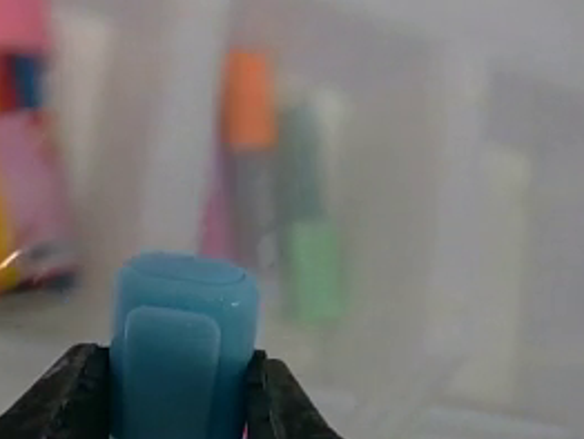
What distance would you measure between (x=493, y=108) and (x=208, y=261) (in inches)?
12.69

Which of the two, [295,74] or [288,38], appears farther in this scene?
[295,74]

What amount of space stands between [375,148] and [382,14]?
0.072 meters

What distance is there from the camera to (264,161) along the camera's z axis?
39.0 centimetres

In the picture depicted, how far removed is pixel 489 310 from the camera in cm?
45.8

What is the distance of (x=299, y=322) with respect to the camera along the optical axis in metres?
0.389

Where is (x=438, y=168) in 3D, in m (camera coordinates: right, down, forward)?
(0.058, -0.020, 0.365)

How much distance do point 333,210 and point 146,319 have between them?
0.291 m

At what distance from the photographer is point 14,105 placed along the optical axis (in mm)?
313

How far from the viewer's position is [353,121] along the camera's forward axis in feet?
1.428

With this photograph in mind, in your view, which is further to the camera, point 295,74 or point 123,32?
point 295,74

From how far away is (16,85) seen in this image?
0.316m

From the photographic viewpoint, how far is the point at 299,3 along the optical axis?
1.168 ft

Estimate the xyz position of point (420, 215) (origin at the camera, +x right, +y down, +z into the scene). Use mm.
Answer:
(52, -1, 369)

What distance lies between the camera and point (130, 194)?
0.313 m

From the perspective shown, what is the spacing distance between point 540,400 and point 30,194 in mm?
283

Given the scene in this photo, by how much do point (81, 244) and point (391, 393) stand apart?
0.139m

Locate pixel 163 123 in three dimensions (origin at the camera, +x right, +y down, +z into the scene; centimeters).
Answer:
(-4.5, -3.3, 30.2)

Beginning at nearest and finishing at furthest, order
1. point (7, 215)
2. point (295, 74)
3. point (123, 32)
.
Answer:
point (7, 215) → point (123, 32) → point (295, 74)

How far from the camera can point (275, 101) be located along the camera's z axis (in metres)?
0.403

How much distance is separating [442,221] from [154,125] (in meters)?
0.123

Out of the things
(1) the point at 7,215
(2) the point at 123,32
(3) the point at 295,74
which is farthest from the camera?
(3) the point at 295,74
